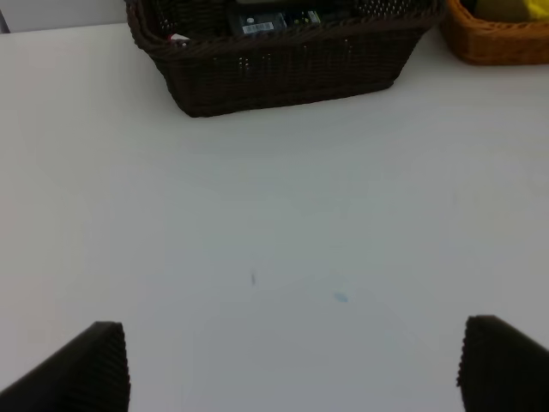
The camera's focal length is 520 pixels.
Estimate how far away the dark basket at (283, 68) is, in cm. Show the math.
Physical size: about 25.5 cm
Opposite edges: (151, 58), (407, 58)
Size in the image = 407 - 151 = 256 px
Distance from the camera = focal length * physical size / size in the image = 520 * 25.5 / 256 = 51.8 cm
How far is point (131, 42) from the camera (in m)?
0.609
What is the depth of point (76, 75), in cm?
57.1
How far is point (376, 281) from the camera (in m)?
0.434
